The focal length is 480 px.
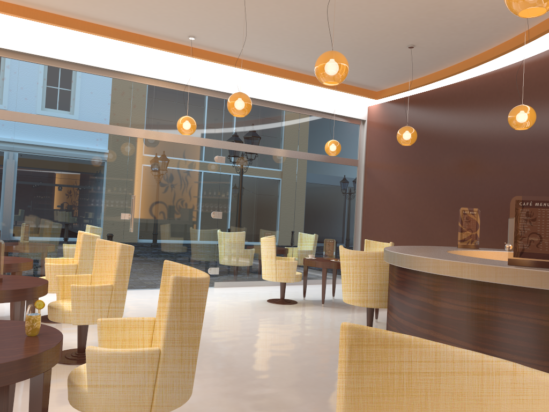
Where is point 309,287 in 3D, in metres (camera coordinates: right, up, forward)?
(0.68, -1.57, 9.15)

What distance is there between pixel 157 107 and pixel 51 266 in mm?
3645

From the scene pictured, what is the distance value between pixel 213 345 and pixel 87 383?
2.54m

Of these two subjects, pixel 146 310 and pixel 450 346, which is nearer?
pixel 450 346

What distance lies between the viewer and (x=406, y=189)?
9120 mm

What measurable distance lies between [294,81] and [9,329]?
7382mm

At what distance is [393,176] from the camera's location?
9424 millimetres

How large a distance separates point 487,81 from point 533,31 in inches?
53.4

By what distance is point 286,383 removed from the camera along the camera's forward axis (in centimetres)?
376

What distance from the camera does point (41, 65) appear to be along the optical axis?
7.07m

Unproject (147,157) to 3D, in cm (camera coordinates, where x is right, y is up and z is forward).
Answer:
(-211, 80, 788)

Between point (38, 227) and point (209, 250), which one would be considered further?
point (209, 250)

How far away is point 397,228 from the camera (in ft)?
30.4

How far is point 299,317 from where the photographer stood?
20.7 ft

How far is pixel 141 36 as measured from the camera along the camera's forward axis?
7292 millimetres

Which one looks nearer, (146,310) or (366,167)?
(146,310)

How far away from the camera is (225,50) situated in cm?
780

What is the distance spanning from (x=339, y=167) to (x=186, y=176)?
11.0 feet

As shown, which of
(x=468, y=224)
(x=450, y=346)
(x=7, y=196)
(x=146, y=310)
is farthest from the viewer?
(x=7, y=196)

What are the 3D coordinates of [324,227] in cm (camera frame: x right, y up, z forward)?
(103, -45, 976)

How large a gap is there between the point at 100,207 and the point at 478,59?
6.34m

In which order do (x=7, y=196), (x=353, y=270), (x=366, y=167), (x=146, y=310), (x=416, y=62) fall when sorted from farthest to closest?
(x=366, y=167) > (x=416, y=62) > (x=7, y=196) > (x=146, y=310) > (x=353, y=270)

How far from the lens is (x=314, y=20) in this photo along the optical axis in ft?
21.1
